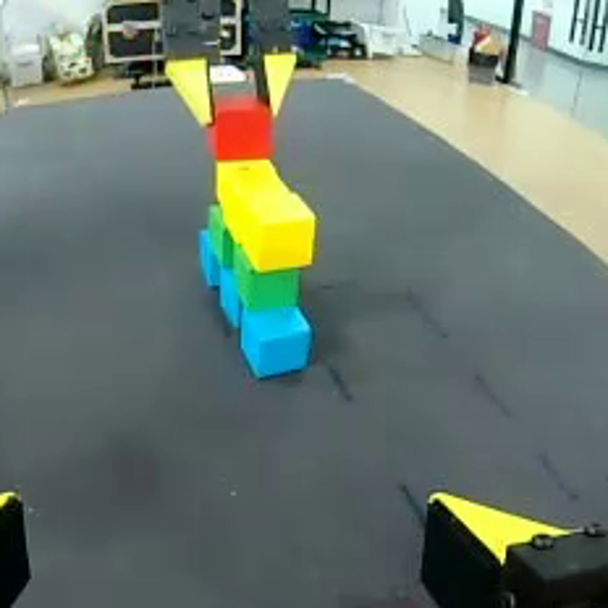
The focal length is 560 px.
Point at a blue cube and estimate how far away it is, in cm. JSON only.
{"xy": [271, 334], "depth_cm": 29.6}
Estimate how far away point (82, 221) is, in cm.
44.9
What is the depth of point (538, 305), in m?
0.367
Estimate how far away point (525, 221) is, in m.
0.470
